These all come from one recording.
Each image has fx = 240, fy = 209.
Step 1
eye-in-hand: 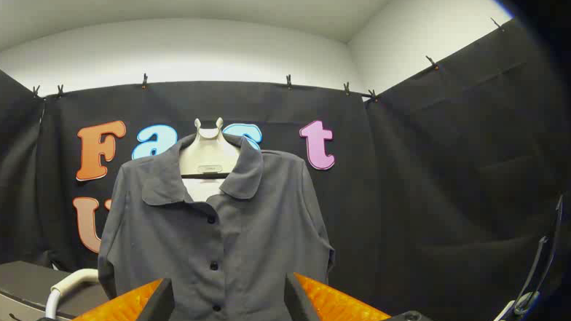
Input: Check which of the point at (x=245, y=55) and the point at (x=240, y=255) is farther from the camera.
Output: the point at (x=245, y=55)
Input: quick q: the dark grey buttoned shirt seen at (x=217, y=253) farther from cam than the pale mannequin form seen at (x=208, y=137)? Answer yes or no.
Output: no
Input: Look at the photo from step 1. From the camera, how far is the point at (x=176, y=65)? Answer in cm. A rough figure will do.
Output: ~154 centimetres
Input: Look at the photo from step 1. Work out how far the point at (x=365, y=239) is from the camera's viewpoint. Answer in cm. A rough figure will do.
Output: ~103 centimetres
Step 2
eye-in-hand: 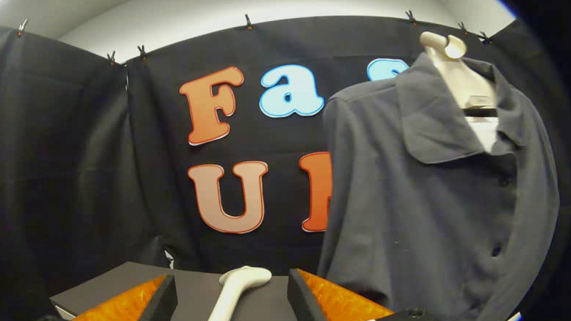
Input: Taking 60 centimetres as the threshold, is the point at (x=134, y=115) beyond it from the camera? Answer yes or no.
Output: yes
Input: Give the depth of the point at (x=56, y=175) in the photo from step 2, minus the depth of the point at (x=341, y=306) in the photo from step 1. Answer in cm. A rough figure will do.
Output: 38 centimetres
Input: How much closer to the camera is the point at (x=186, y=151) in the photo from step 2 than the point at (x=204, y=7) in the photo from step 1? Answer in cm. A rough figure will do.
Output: 74 centimetres
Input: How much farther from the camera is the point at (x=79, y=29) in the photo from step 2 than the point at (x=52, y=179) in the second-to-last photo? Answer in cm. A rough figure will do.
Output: 27 centimetres
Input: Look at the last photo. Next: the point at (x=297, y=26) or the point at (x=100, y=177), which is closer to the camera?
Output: the point at (x=100, y=177)
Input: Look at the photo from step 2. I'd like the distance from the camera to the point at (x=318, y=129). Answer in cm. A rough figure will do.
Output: ~89 centimetres
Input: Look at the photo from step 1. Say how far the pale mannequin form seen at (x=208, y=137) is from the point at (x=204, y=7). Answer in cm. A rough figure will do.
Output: ~211 centimetres
